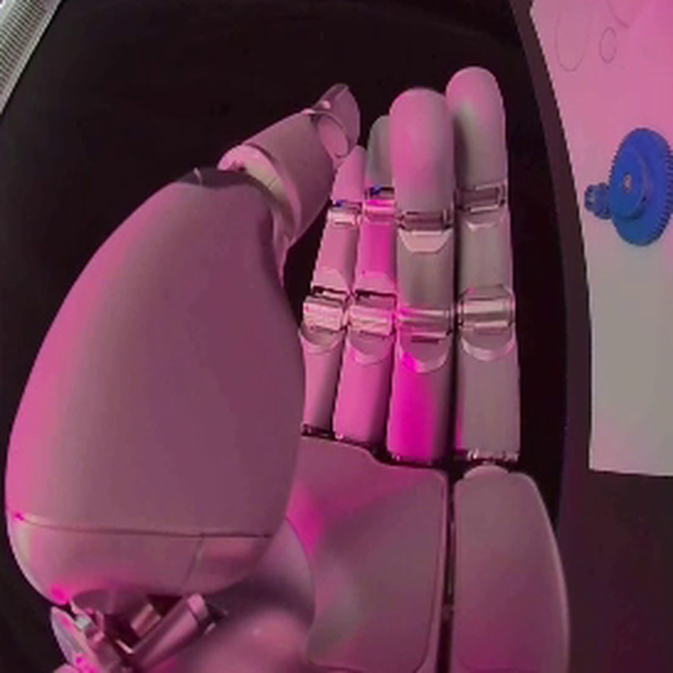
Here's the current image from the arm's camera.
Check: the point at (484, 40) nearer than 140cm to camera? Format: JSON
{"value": true}
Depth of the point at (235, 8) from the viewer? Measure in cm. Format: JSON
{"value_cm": 70.7}
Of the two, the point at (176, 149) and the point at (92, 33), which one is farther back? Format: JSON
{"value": "point at (92, 33)"}
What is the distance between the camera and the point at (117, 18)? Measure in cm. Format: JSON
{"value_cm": 75.8}
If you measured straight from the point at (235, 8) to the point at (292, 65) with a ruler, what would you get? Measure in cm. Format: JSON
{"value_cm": 29.3}
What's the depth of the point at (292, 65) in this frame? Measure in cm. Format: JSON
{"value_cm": 65.8}
